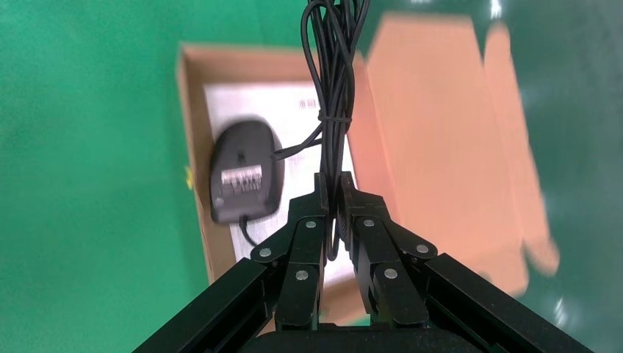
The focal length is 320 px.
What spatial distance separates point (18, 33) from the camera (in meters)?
0.248

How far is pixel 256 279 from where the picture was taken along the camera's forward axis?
0.091 metres

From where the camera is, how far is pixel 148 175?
0.275 meters

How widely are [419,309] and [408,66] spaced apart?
1.042ft

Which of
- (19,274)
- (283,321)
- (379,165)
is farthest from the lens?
(379,165)

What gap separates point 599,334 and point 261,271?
57.9 centimetres

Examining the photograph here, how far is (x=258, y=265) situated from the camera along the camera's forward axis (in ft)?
0.312

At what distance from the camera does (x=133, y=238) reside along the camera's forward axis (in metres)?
0.262

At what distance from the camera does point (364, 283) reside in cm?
10.2

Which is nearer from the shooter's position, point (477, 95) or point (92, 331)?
point (92, 331)

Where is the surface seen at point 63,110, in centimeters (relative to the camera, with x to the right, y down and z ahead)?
(-20.0, -5.5, 25.4)

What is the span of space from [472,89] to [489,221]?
0.159 metres

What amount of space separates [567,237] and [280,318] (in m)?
0.516

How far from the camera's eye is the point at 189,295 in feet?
0.902

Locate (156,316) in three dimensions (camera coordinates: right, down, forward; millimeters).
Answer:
(-129, 112, 261)

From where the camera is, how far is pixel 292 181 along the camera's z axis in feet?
1.073

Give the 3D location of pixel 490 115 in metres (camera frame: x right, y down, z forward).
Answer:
(0.219, -0.080, 0.394)

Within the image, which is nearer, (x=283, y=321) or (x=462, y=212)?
(x=283, y=321)

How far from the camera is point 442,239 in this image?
0.331 meters

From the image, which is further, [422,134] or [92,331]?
[422,134]

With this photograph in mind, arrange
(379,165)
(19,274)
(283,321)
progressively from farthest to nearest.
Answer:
(379,165)
(19,274)
(283,321)

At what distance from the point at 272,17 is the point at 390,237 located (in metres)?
0.331

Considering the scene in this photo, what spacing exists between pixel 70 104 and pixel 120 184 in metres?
0.075
